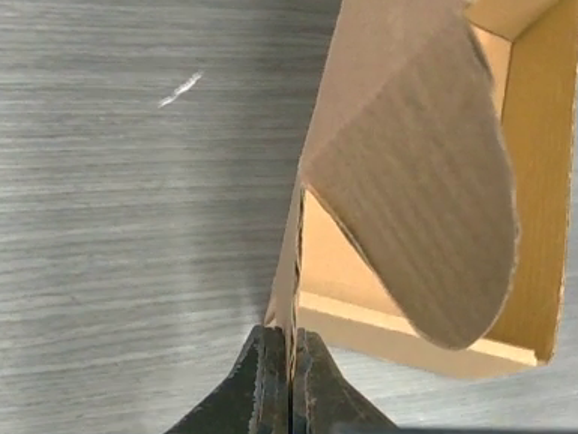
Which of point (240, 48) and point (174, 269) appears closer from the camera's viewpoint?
point (174, 269)

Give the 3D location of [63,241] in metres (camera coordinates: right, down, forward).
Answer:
(-0.086, 0.009, 0.227)

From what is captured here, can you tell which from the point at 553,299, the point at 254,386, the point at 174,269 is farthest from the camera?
the point at 174,269

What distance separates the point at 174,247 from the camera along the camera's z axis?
236 mm

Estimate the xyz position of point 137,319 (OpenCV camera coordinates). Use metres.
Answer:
(-0.058, 0.039, 0.223)

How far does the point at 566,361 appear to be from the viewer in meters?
0.257

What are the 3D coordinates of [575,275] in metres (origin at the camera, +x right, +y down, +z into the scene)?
(0.135, 0.028, 0.272)

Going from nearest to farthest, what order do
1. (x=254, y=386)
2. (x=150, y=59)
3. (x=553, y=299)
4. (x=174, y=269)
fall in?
(x=254, y=386), (x=553, y=299), (x=174, y=269), (x=150, y=59)

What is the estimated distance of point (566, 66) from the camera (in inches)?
10.03

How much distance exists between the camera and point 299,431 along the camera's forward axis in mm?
81

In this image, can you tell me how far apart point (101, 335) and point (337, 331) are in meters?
0.088

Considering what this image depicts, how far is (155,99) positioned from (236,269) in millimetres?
80

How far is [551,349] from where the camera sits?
0.661ft

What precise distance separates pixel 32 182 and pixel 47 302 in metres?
0.048

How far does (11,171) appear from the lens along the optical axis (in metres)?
0.231

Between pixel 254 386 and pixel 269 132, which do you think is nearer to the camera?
pixel 254 386

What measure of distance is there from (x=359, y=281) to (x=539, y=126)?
0.343 ft

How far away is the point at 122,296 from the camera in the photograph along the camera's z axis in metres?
0.225

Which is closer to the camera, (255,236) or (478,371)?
(478,371)

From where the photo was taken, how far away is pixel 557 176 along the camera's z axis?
9.23 inches

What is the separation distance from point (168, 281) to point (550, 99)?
0.179m

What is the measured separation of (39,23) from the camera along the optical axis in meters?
0.254

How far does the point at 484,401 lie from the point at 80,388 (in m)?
0.163
